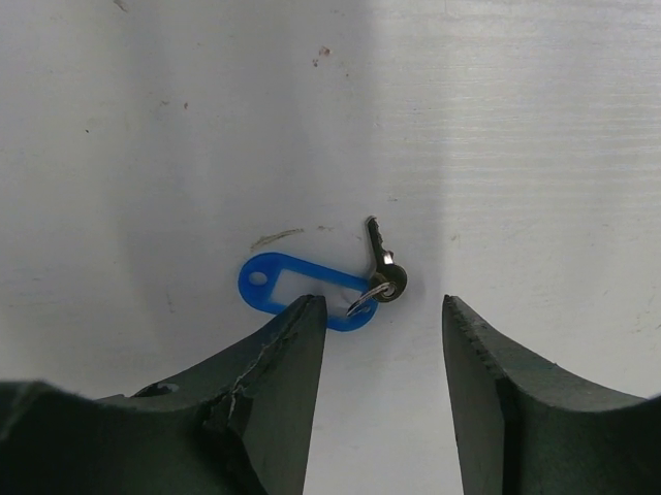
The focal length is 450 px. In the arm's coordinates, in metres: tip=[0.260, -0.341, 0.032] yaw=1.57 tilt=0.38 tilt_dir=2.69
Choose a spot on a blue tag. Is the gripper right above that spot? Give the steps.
Blue tag: pixel (263, 267)
Spot straight below the gripper: (378, 289)
Offset right in the image ≈ -0.038 m
Offset up in the image ≈ 0.013 m
Image right, in the arm's axes = (cos(yaw), sin(yaw)) = (cos(1.57), sin(1.57)) = (0.001, 1.000)
Image up, in the arm's axes = (-sin(yaw), cos(yaw)) = (-1.000, 0.001)
Move = offset right × image right + offset up × image up = -0.038 × (0.001, 1.000) + 0.013 × (-1.000, 0.001) = (-0.013, -0.038) m
Target = tip + move = (0.260, -0.341) + (-0.013, -0.038) = (0.247, -0.379) m
Length of the move = √((-0.013)² + (-0.038)²) = 0.040 m
Lined up (within 0.02 m)? 0.040 ≥ 0.02, so no
